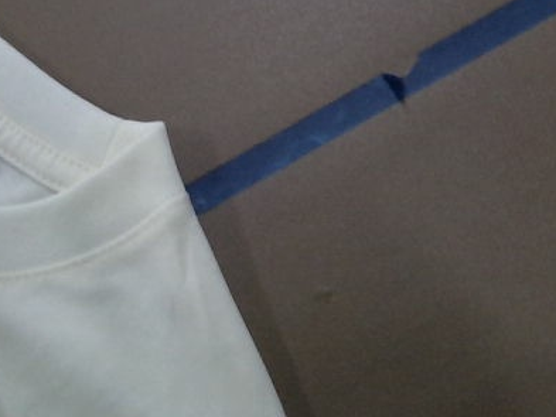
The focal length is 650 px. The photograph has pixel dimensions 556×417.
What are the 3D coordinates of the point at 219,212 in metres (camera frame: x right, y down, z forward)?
(-0.016, 0.001, 0.183)

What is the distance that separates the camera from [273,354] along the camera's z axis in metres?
0.17

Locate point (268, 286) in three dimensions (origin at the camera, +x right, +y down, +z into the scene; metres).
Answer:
(-0.003, 0.021, 0.178)

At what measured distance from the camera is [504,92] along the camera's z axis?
0.610ft

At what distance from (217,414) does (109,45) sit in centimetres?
11.4

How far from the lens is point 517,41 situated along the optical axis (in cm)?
18.9

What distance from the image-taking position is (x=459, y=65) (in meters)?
0.19

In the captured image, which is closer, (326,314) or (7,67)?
(326,314)

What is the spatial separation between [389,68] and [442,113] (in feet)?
0.07

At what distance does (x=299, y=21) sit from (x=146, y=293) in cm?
9.1

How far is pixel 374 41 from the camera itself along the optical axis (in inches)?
7.52

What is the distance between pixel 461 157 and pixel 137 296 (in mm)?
96

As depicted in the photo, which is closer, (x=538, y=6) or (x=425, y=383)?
(x=425, y=383)

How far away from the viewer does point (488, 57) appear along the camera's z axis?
0.619ft

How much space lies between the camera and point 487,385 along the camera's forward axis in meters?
0.17

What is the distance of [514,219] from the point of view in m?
0.18

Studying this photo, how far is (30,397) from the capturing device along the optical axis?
0.17 meters

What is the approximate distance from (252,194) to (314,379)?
0.05m

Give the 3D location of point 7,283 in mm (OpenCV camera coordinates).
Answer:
(-77, 21, 182)
